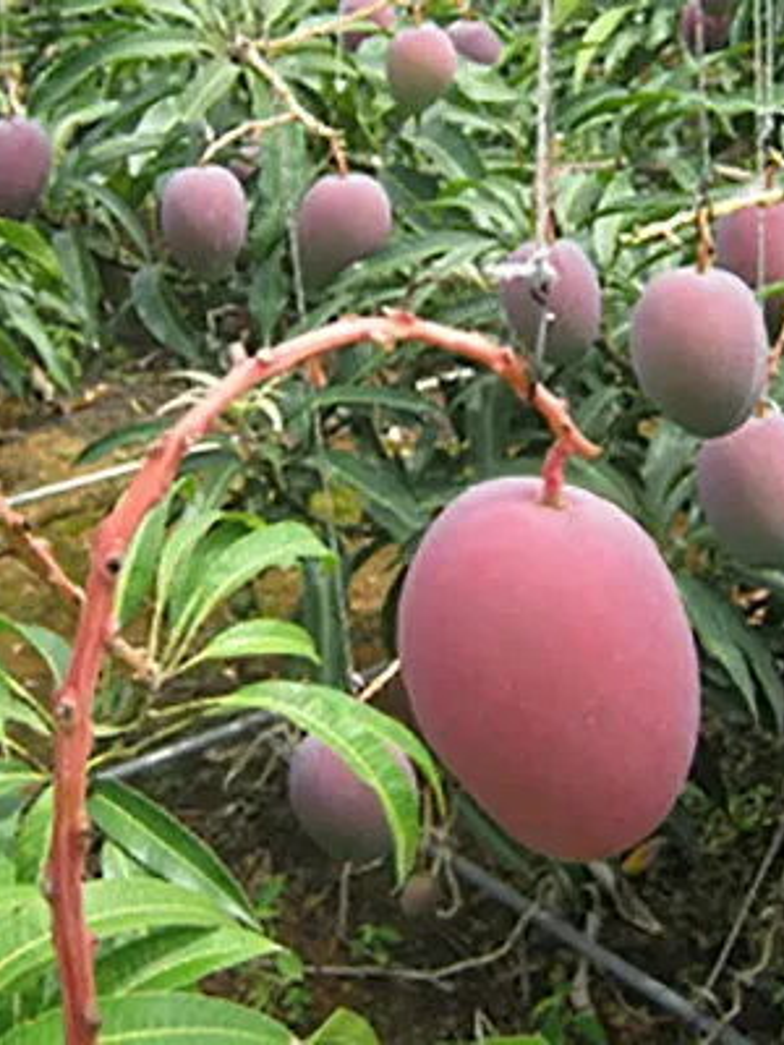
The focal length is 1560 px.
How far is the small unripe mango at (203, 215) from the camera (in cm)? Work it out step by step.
Endpoints: (203, 165), (203, 279)
Physical size ≈ 11.2 cm
Apparent size = 279 - 165 = 114 px
Distance = focal length * physical size / apparent size = 1560 * 11.2 / 114 = 153.3 cm
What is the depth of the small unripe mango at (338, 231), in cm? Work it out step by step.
Endpoints: (330, 174), (329, 283)
Physical size ≈ 9.9 cm
Apparent size = sqrt((330 - 329)^2 + (283 - 174)^2) = 109 px
Distance = focal length * physical size / apparent size = 1560 * 9.9 / 109 = 141.7 cm
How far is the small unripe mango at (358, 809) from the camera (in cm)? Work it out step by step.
Endpoints: (287, 782), (417, 782)
Physical size ≈ 9.2 cm
Apparent size = 417 - 287 = 130 px
Distance = focal length * physical size / apparent size = 1560 * 9.2 / 130 = 110.4 cm
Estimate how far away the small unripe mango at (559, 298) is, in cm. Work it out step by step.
Endpoints: (558, 240), (558, 363)
Physical size ≈ 8.5 cm
Apparent size = 363 - 240 = 123 px
Distance = focal length * physical size / apparent size = 1560 * 8.5 / 123 = 107.8 cm
